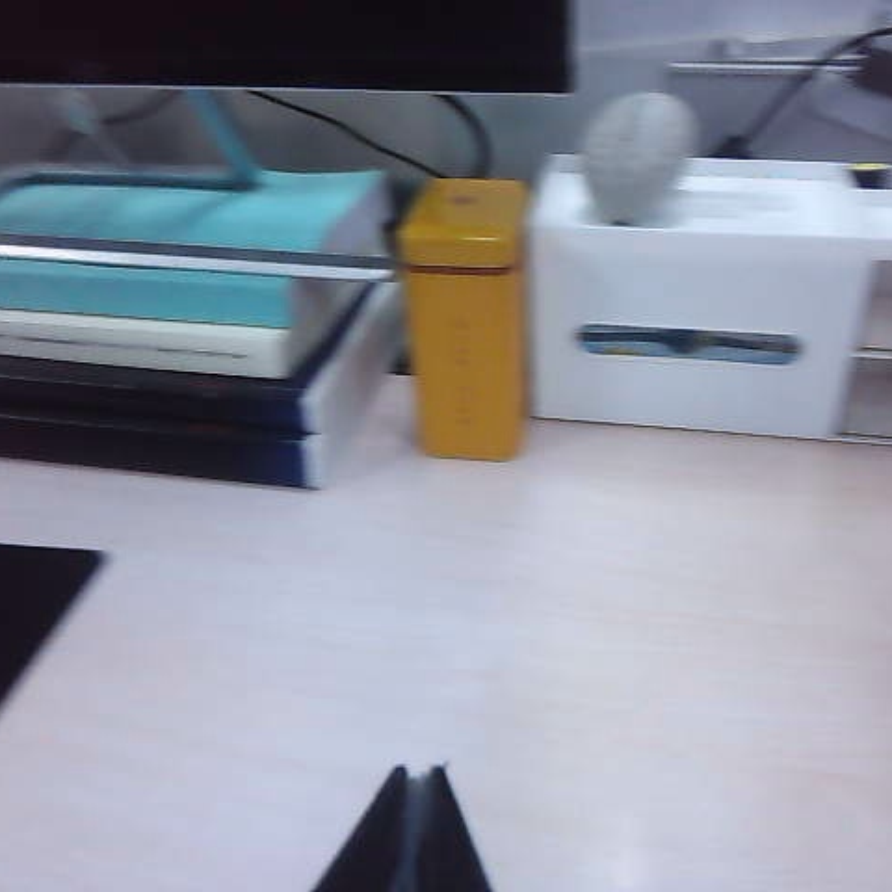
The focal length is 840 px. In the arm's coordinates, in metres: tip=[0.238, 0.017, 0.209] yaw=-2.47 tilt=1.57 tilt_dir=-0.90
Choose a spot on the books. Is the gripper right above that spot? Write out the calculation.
Books: at (112, 316)
Spot straight below the gripper: below the picture
Gap right in the picture ≈ -0.217 m
Gap up in the picture ≈ 0.378 m
Picture right, in the arm's axes = (cos(yaw), sin(yaw)) = (cos(-2.47), sin(-2.47)) = (-0.783, -0.622)
Picture up, in the arm's axes = (-sin(yaw), cos(yaw)) = (0.622, -0.783)
Move = gap right * picture right + gap up * picture up = -0.217 * (-0.783, -0.622) + 0.378 * (0.622, -0.783) = (0.405, -0.161) m
New position = tip + move = (0.238, 0.017) + (0.405, -0.161) = (0.643, -0.144) m
Length of the move = sqrt(0.405^2 + (-0.161)^2) = 0.436 m
Lined up (within 0.02 m)? 0.436 >= 0.02, so no
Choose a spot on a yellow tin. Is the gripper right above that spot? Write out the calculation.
Yellow tin: at (461, 316)
Spot straight below the gripper: below the picture
Gap right in the picture ≈ -0.018 m
Gap up in the picture ≈ 0.336 m
Picture right, in the arm's axes = (cos(yaw), sin(yaw)) = (cos(-2.47), sin(-2.47)) = (-0.783, -0.622)
Picture up, in the arm's axes = (-sin(yaw), cos(yaw)) = (0.622, -0.783)
Move = gap right * picture right + gap up * picture up = -0.018 * (-0.783, -0.622) + 0.336 * (0.622, -0.783) = (0.223, -0.252) m
New position = tip + move = (0.238, 0.017) + (0.223, -0.252) = (0.461, -0.235) m
Length of the move = sqrt(0.223^2 + (-0.252)^2) = 0.337 m
Lined up (within 0.02 m)? 0.337 >= 0.02, so no
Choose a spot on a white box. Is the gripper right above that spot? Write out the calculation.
White box: at (764, 307)
Spot straight below the gripper: below the picture
Gap right in the picture ≈ 0.140 m
Gap up in the picture ≈ 0.355 m
Picture right, in the arm's axes = (cos(yaw), sin(yaw)) = (cos(-2.47), sin(-2.47)) = (-0.783, -0.622)
Picture up, in the arm's axes = (-sin(yaw), cos(yaw)) = (0.622, -0.783)
Move = gap right * picture right + gap up * picture up = 0.140 * (-0.783, -0.622) + 0.355 * (0.622, -0.783) = (0.111, -0.365) m
New position = tip + move = (0.238, 0.017) + (0.111, -0.365) = (0.349, -0.348) m
Length of the move = sqrt(0.111^2 + (-0.365)^2) = 0.382 m
Lined up (within 0.02 m)? 0.382 >= 0.02, so no
